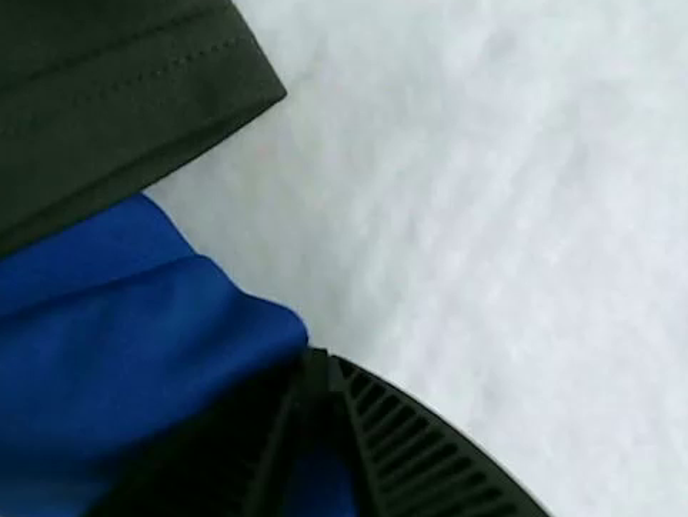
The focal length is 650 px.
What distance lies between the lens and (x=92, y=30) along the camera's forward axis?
9.9 cm

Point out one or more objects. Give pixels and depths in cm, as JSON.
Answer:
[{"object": "blue shirt", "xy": [76, 364], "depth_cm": 10.4}, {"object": "black shirt", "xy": [47, 63], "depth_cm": 9.8}]

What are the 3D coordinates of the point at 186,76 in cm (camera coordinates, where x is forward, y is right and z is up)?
(10.9, -2.6, 3.0)

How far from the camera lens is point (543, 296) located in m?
0.13

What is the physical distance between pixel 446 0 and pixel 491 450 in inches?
3.46

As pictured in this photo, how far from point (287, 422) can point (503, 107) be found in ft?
0.23

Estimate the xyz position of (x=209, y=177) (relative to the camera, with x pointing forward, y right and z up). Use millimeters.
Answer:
(125, -26, 15)

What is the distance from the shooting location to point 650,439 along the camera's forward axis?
0.13 m

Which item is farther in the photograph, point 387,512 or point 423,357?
point 423,357

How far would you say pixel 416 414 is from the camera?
105 mm

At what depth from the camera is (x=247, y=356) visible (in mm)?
115

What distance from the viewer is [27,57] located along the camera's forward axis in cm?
9.7

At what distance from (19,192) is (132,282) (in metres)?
0.02

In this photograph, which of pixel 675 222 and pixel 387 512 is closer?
pixel 387 512

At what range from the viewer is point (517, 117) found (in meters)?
0.12

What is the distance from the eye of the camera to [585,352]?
0.422ft
